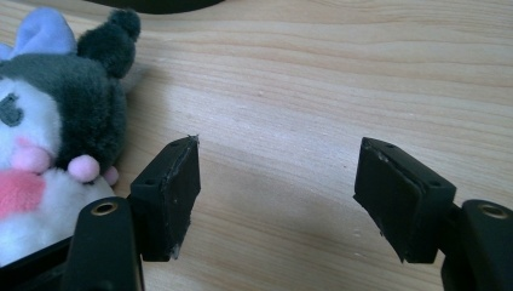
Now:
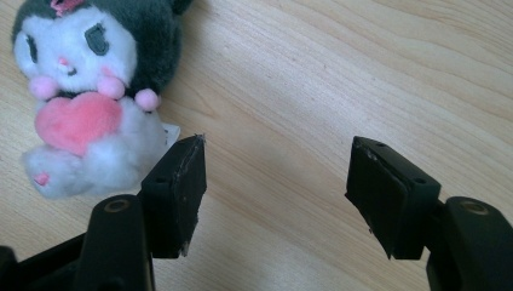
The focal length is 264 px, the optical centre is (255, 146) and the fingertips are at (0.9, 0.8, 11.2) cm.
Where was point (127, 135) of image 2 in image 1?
[49, 211]
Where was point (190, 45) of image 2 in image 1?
[145, 111]
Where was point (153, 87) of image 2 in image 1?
[91, 153]
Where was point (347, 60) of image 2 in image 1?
[317, 80]
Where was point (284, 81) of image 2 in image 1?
[256, 119]
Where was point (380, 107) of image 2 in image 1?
[374, 115]
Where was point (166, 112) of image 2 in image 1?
[123, 186]
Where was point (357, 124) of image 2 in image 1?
[355, 140]
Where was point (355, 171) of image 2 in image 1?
[363, 173]
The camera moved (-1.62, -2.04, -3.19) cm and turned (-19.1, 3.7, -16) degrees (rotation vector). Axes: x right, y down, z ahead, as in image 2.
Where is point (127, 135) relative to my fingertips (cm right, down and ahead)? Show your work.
Same point in image 1: (49, 211)
Lens distortion: small
Corrected for the turn = (49, 211) rotated by (19.1, -3.7, 16) degrees = (20, 58)
Disparity in x = 20 - 127 = -107 px
Pixels from centre = 20 - 255 = -235 px
Depth = (focal length × move right - pixels from centre × move ahead) / disparity = (264 × (-1.62) - (-235) × (-3.19)) / (-107) = (-427.68 - 749.65) / (-107) = -1177.33 / (-107) = 11.0 cm
Right of the camera = (x - centre x) × depth / focal length = (127 - 255) × 11.0 / 264 = -5.3 cm
Down from the camera = (y - centre y) × depth / focal length = (135 - 146) × 11.0 / 264 = -0.5 cm
Offset = (right, down, depth) - fingertips = (-5.3, -0.5, 11.0) - (0.9, 0.8, 11.2) = (-6.2, -1.3, -0.2) cm
Would closing now pinch that exact spot? no
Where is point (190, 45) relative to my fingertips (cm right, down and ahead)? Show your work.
Same point in image 1: (145, 111)
Lens distortion: small
Corrected for the turn = (145, 111) rotated by (19.1, -3.7, 16) degrees = (138, -27)
Disparity in y = -27 - 45 = -72 px
Pixels from centre = -27 - 146 = -173 px
Depth = (focal length × move down - pixels from centre × move ahead) / disparity = (264 × (-2.04) - (-173) × (-3.19)) / (-72) = (-538.56 - 551.87) / (-72) = -1090.43 / (-72) = 15.1 cm
Right of the camera = (x - centre x) × depth / focal length = (190 - 255) × 15.1 / 264 = -3.7 cm
Down from the camera = (y - centre y) × depth / focal length = (45 - 146) × 15.1 / 264 = -5.8 cm
Offset = (right, down, depth) - fingertips = (-3.7, -5.8, 15.1) - (0.9, 0.8, 11.2) = (-4.6, -6.6, 3.9) cm
Would closing now pinch that exact spot? no
